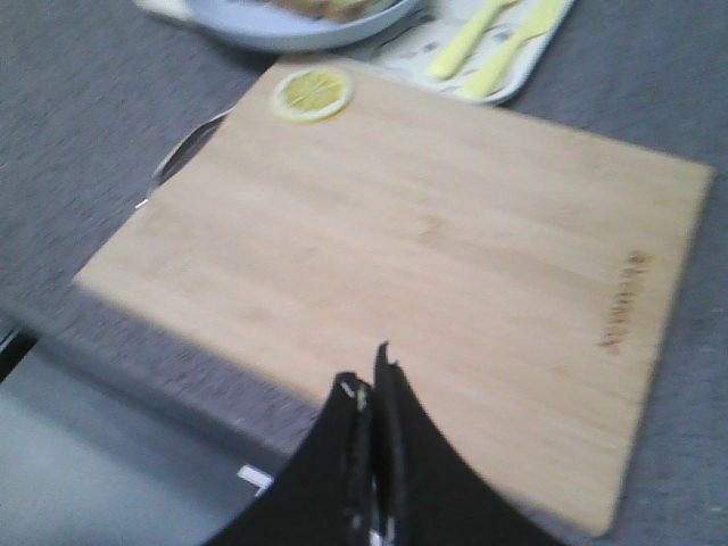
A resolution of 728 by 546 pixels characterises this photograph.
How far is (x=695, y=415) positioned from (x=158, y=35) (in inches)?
19.98

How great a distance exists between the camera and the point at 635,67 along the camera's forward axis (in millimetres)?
454

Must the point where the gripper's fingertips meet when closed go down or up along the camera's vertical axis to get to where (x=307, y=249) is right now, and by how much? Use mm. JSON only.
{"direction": "up", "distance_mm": 38}

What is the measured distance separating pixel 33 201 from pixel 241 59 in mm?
204

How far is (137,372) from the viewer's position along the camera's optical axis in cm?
33.1

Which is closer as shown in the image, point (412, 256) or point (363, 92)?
point (412, 256)

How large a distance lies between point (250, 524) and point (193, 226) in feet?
1.056

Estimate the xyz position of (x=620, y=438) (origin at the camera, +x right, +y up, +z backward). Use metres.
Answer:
(0.125, -0.086, -0.272)

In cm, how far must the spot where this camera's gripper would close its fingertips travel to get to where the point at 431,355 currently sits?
19.2

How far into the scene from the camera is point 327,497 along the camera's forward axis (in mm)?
71

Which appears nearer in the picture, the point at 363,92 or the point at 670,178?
the point at 670,178

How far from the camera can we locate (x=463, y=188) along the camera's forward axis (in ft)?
1.217

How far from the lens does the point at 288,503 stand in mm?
69

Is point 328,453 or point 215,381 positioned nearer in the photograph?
point 328,453

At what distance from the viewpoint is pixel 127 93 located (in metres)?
0.473

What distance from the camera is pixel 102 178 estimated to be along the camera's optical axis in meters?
0.420

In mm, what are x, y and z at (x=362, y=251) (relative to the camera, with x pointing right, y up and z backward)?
(1, 5, -347)

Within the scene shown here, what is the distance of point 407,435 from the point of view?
86 millimetres

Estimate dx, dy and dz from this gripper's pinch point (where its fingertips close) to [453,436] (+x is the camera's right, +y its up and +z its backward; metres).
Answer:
(0.043, -0.056, -0.162)

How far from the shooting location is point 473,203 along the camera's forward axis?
0.363 meters

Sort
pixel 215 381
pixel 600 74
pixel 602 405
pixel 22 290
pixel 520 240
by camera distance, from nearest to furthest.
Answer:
pixel 602 405, pixel 215 381, pixel 520 240, pixel 22 290, pixel 600 74

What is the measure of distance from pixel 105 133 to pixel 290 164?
166 mm

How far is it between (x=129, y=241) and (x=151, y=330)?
2.47 inches

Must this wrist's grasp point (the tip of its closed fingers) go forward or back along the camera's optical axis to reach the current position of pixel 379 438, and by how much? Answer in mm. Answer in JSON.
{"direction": "back", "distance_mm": 23}

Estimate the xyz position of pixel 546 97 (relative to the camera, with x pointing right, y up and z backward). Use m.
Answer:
(0.146, 0.127, -0.441)

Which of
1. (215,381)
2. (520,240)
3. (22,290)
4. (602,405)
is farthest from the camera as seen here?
(22,290)

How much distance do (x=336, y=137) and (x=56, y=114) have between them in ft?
0.790
